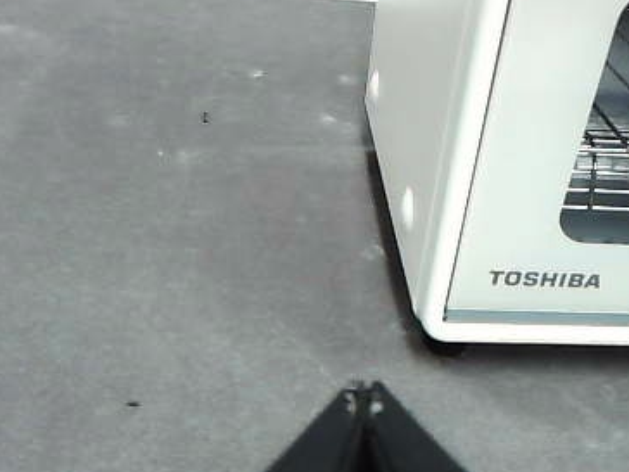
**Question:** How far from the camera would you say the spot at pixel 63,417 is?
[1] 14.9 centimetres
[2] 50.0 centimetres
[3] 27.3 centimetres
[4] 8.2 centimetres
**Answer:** [3]

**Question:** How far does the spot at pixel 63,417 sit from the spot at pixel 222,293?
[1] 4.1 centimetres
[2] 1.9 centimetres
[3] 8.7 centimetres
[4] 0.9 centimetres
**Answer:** [3]

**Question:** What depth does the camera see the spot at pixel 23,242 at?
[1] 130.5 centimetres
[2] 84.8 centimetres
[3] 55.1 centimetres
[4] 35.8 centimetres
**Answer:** [4]

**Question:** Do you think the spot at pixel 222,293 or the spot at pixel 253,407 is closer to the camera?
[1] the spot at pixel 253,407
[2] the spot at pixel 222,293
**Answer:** [1]

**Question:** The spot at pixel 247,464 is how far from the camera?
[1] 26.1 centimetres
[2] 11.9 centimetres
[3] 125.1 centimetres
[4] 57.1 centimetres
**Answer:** [1]

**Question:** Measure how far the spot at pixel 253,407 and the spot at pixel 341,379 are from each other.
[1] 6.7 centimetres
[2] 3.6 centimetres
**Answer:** [2]

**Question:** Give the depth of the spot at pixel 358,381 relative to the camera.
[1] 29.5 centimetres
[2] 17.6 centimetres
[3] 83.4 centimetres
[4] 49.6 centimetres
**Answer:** [1]

